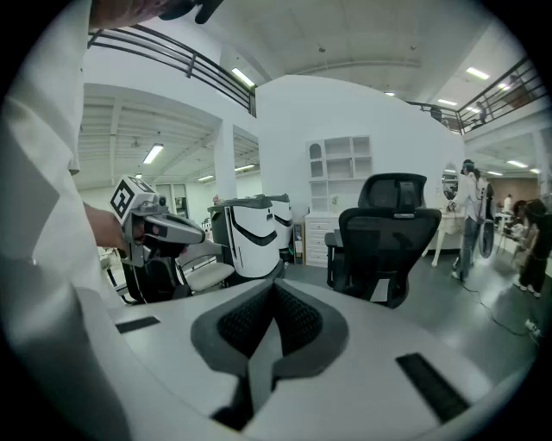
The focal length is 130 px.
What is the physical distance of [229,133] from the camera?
1.84m

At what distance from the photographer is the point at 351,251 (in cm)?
60.4

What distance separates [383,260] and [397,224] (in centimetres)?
22.3

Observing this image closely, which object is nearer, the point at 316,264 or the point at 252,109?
the point at 316,264

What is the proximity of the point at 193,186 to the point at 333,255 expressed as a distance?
675.5 cm

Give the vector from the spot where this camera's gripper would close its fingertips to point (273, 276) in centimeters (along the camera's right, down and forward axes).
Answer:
(-3.1, 62.6, 133.0)

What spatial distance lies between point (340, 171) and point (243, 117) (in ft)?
6.67

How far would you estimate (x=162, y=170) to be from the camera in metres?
3.85

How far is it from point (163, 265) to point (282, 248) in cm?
155.0

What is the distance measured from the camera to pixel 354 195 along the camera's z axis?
1.84 m

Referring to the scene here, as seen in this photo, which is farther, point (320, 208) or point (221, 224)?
point (320, 208)

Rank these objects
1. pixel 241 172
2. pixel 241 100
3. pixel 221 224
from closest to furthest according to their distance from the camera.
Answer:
pixel 221 224, pixel 241 100, pixel 241 172

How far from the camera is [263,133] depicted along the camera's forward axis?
2441 mm

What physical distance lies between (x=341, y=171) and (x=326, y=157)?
33.9 centimetres

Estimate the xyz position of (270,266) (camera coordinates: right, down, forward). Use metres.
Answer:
(-0.078, 0.568, 1.455)

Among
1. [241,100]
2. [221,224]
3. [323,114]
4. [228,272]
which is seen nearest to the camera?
[228,272]

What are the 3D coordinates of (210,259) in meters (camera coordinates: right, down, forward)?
(-0.858, 0.537, 1.515)

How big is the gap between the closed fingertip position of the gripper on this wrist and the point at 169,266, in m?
0.94

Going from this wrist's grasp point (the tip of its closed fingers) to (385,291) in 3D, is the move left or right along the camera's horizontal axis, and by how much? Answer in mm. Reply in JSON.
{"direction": "right", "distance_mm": 610}

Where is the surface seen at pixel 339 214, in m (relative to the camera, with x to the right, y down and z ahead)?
(0.905, -0.055, 1.785)

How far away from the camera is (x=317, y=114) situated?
72.17 inches

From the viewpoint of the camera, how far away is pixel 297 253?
6.222 feet

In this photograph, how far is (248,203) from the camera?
127.4 centimetres

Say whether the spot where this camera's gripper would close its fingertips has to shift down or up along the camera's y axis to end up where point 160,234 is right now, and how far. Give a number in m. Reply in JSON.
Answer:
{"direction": "up", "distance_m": 0.025}

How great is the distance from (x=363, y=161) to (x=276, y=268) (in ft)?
6.72

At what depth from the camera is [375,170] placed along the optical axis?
1608 millimetres

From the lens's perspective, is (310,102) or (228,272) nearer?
(228,272)
